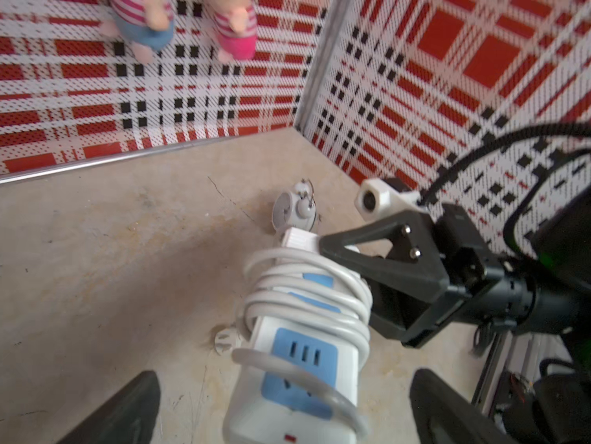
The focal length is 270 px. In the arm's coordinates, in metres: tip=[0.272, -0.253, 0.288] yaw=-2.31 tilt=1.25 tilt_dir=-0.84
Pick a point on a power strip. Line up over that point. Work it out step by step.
Power strip: pixel (281, 427)
Where the gripper would land: (264, 405)
Offset right in the image ≈ 0.007 m
Offset up in the image ≈ -0.007 m
Image right, in the arm's axes = (cos(yaw), sin(yaw)) = (cos(-2.31), sin(-2.31)) = (-0.674, -0.739)
Image up, in the arm's axes = (-sin(yaw), cos(yaw)) = (0.739, -0.674)
Move = offset right × image right + offset up × image up = 0.007 × (-0.674, -0.739) + (-0.007) × (0.739, -0.674) = (-0.010, 0.000) m
New position = tip + move = (0.272, -0.253) + (-0.010, 0.000) = (0.262, -0.253) m
Distance to move = √((-0.010)² + 0.000²) = 0.010 m
Lined up before the move (within 0.02 m)? 0.010 < 0.02, so yes
